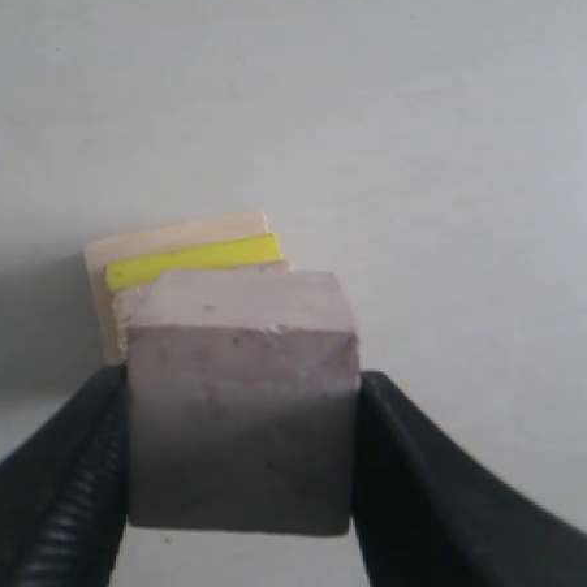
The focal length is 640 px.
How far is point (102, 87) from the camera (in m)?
0.356
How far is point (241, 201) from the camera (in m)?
0.363
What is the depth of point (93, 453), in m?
0.090
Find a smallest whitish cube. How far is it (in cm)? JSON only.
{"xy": [245, 358], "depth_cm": 10.5}
